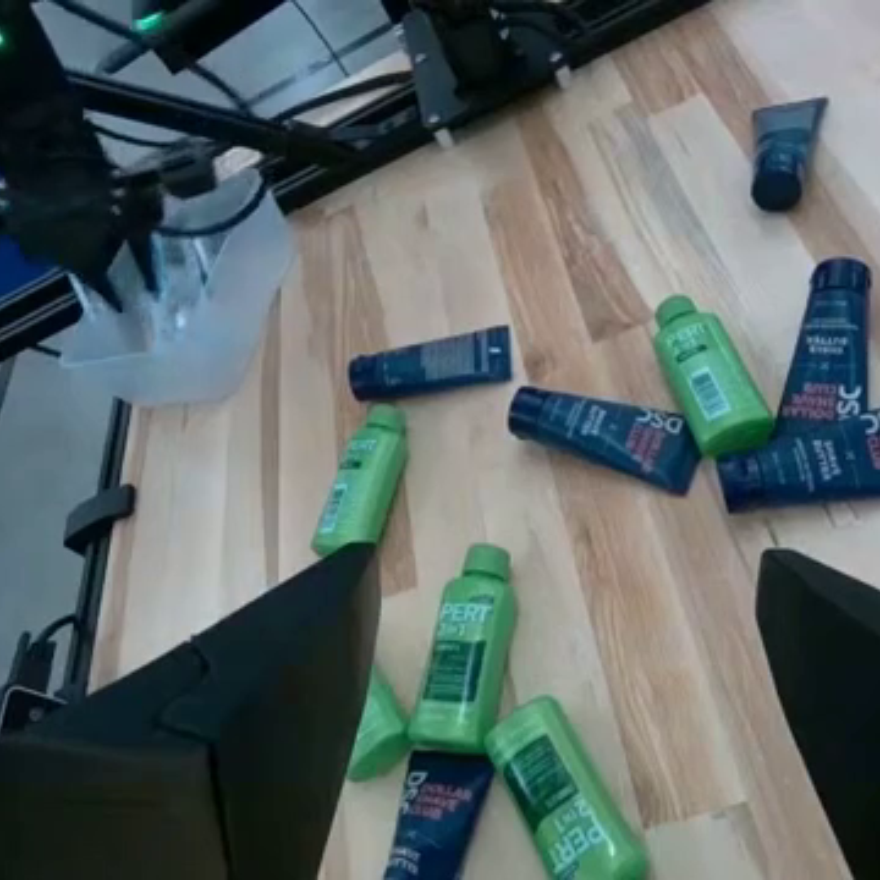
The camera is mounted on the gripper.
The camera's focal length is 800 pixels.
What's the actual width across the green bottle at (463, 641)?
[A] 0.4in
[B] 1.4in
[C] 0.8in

B

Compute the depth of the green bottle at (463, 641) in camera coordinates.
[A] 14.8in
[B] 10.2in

A

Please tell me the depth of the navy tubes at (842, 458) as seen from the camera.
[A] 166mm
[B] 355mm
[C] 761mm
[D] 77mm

B

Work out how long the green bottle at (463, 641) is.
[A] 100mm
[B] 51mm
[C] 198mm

A

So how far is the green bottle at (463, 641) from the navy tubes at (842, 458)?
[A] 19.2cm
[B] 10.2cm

A

